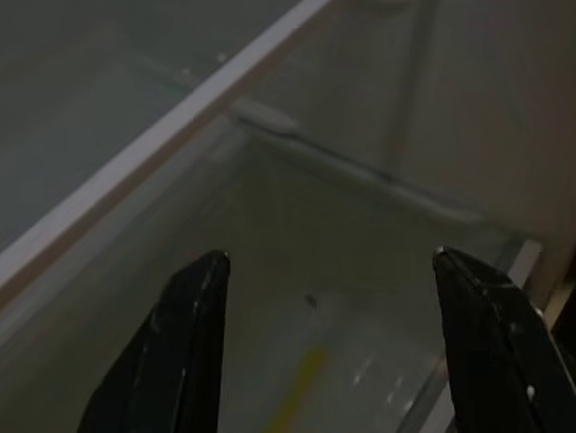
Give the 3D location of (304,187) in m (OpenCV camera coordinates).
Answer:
(0.015, -0.025, 0.543)

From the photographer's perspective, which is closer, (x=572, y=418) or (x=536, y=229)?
(x=572, y=418)

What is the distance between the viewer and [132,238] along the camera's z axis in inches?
19.60

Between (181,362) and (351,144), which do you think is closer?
(181,362)

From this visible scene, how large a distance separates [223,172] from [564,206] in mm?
278

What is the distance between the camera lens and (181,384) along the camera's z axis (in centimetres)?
7.6

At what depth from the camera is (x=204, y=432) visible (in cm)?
8.4

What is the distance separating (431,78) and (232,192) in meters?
0.228

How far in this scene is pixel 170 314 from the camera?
0.284ft

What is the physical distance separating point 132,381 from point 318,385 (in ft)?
1.670

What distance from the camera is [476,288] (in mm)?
91

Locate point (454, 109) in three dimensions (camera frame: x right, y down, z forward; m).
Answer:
(0.105, -0.068, 0.394)

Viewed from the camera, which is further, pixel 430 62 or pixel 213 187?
pixel 213 187

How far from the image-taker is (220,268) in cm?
10.0

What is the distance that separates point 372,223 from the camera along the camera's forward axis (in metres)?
0.522

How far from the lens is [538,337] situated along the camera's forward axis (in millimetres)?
80

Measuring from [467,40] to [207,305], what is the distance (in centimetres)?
30.3

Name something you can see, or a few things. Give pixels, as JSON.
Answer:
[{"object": "transparent bottom drawer", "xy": [321, 356]}]
